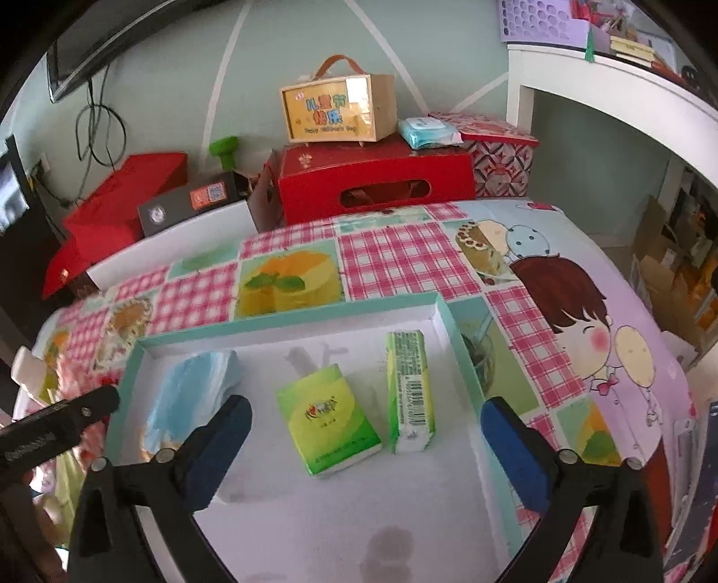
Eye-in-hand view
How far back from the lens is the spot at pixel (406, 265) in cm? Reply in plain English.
The depth is 27.2cm.
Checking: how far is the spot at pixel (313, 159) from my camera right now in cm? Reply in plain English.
Around 41.6cm.
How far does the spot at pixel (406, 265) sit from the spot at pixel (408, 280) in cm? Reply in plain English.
Just about 2.0cm.
